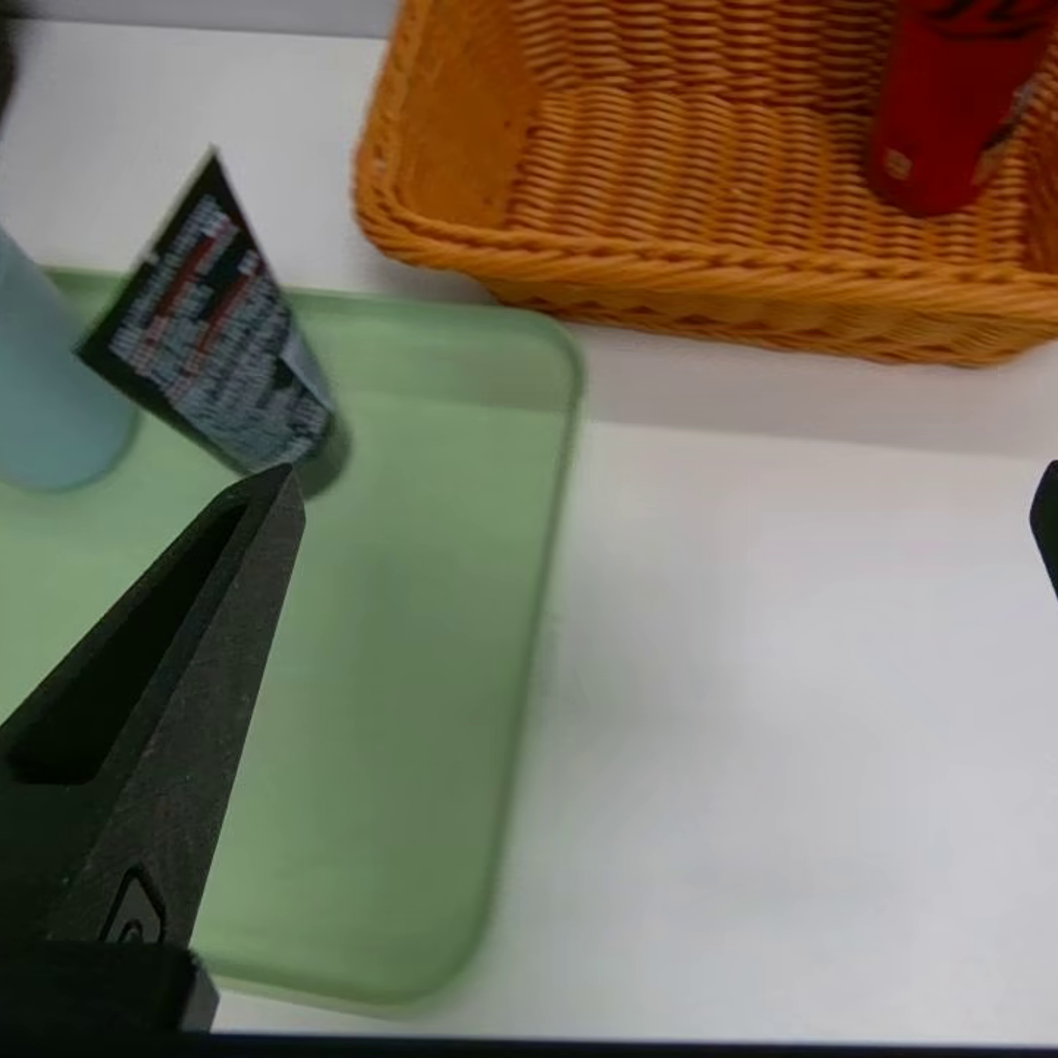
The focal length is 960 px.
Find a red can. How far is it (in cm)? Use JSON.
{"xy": [949, 103], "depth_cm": 35.1}
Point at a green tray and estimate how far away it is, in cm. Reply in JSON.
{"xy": [3, 663], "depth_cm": 36.3}
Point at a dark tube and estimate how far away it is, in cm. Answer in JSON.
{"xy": [222, 346], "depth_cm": 30.7}
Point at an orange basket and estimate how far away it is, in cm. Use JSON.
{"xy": [751, 279], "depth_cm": 31.2}
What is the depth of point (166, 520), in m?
0.383
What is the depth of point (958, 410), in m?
0.387
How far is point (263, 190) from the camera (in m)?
0.450
